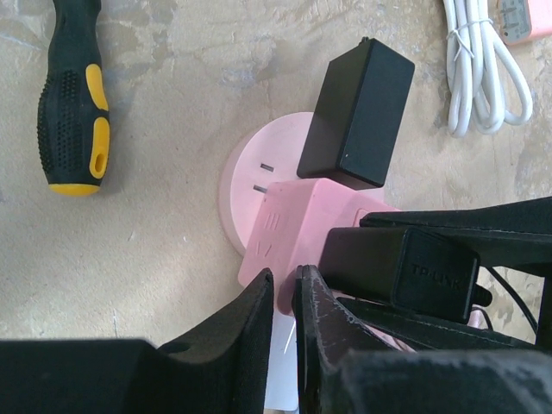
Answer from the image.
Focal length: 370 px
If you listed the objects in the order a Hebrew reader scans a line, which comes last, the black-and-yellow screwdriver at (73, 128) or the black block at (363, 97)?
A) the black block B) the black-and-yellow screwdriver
B)
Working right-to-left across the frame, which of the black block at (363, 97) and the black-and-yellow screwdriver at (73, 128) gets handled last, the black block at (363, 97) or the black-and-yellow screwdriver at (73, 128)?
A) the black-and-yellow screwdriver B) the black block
A)
